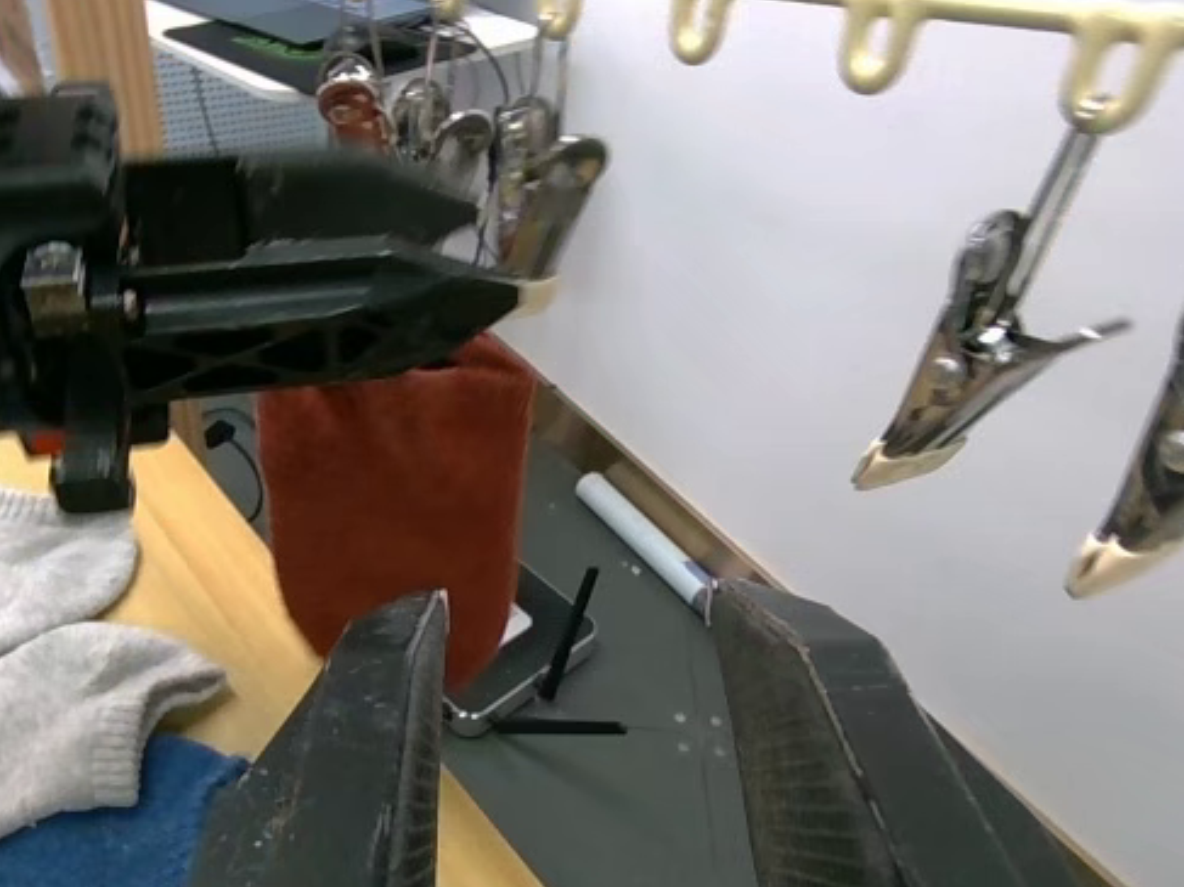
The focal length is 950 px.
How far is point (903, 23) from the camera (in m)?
0.144
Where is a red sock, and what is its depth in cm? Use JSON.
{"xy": [392, 475], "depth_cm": 25.1}
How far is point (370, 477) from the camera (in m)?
0.251
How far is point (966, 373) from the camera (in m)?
0.157
